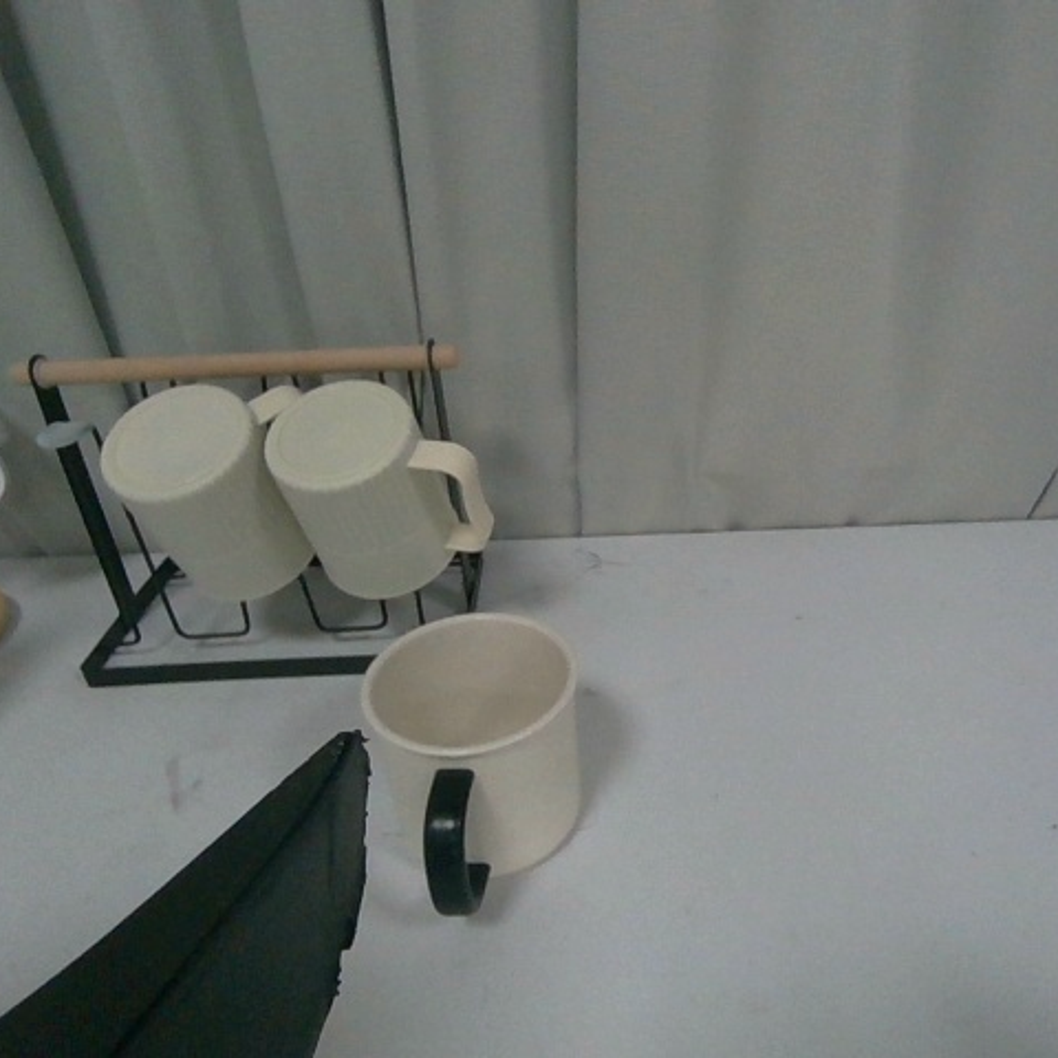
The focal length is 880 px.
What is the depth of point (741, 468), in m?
0.619
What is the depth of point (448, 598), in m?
0.578
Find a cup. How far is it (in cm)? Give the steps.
Pixel: (470, 695)
Endpoints: (447, 617), (525, 868)
Size in pixels = sqrt((525 - 447)**2 + (868 - 617)**2) = 263 px
Physical size ~ 12.1 cm
Distance from the camera = focal length * physical size / size in pixels = 880 * 12.1 / 263 = 40.5 cm
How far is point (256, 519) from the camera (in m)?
0.448
